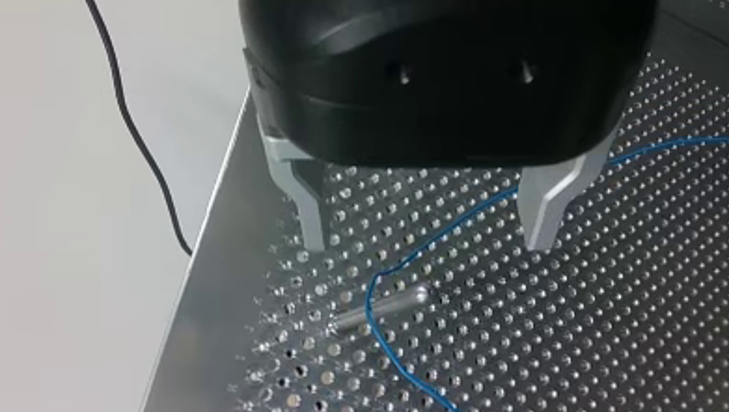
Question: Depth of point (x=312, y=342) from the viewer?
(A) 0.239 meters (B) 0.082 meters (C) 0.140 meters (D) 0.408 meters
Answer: (D)

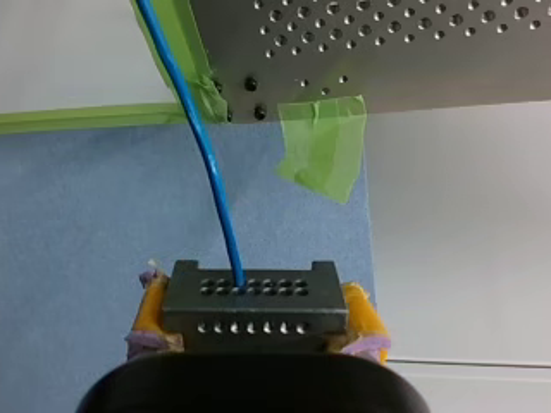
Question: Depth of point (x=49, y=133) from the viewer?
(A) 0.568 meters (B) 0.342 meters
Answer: (A)

